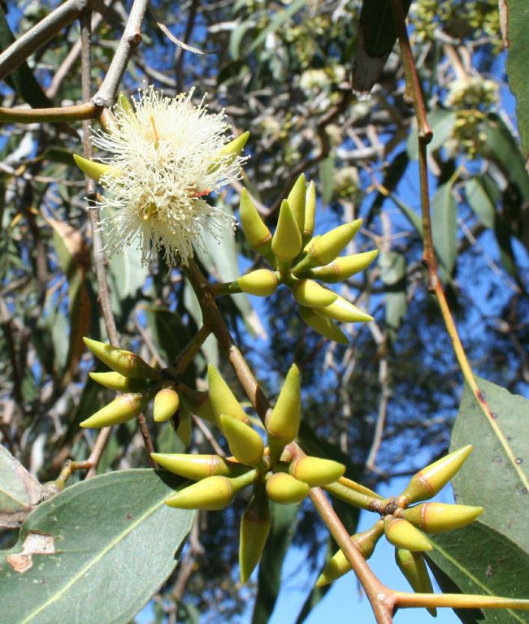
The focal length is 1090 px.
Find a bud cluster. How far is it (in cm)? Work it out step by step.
Position in the image: (251, 465)
Edges: (241, 580), (292, 366)
Apparent size = √((292 − 241)² + (580 − 366)²) = 220 px
True size ≈ 3.4 cm
Depth = focal length × true size / apparent size = 1090 × 3.4 / 220 = 16.8 cm
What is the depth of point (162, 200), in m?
0.216
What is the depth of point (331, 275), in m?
0.191
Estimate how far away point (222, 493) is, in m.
0.164
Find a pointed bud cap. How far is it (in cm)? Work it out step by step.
Position in the image: (253, 534)
Edges: (243, 584), (262, 491)
Apparent size = √((262 − 243)² + (584 − 491)²) = 95 px
True size ≈ 1.5 cm
Depth = focal length × true size / apparent size = 1090 × 1.5 / 95 = 17.2 cm
